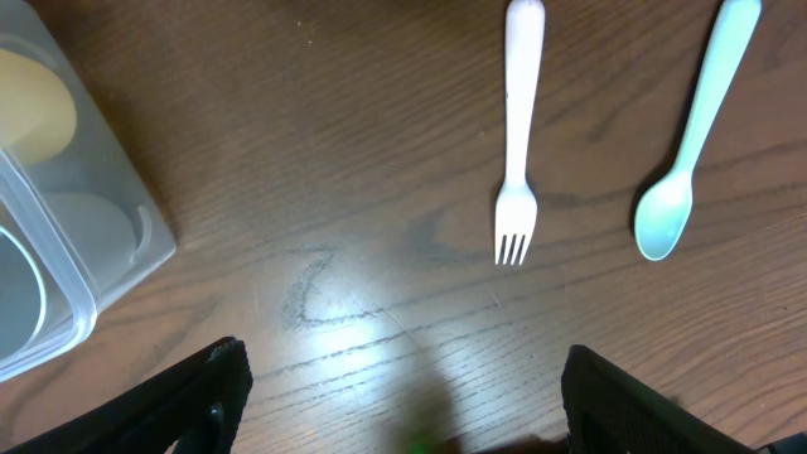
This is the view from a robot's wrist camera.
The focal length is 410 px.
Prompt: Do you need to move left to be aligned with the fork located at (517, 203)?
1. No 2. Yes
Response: 1. No

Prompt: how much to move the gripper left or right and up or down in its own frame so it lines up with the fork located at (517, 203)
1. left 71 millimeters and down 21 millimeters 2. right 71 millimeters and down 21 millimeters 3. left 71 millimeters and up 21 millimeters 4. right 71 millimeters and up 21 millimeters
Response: 2. right 71 millimeters and down 21 millimeters

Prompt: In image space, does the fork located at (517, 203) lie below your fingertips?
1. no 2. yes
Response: 1. no

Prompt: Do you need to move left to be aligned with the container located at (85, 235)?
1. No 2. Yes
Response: 2. Yes

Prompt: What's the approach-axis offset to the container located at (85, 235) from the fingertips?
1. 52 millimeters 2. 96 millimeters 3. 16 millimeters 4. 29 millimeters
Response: 2. 96 millimeters

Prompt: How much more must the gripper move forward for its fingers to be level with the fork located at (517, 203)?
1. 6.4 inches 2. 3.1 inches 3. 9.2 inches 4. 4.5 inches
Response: 1. 6.4 inches

